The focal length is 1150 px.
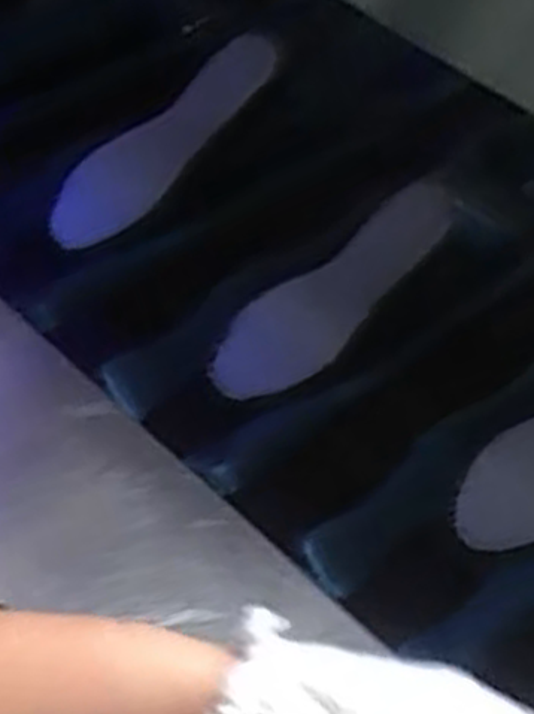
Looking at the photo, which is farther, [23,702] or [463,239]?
[463,239]

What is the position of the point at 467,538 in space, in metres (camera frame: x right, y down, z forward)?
(0.130, 0.119, 0.755)

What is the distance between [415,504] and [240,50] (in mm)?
408

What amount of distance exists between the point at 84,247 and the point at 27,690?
0.612 m

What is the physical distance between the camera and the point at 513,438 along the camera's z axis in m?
0.773

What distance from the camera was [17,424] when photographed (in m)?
0.715

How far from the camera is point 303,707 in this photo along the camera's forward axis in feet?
1.012

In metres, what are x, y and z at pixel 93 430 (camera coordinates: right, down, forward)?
(-0.109, 0.046, 0.717)

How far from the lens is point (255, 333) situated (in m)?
0.827

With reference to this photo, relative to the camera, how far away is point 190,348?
2.682 feet

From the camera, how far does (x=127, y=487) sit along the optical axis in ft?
2.248

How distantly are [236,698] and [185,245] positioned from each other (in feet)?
2.071

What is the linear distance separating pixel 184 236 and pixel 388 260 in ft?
0.540

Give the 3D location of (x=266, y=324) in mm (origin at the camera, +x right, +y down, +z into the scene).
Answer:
(-1, -22, 830)

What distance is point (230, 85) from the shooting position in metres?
0.939

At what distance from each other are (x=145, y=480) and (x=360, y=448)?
0.557 feet

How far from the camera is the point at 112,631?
33.5 cm

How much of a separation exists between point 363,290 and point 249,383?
107 millimetres

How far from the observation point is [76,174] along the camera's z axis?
91.8 cm
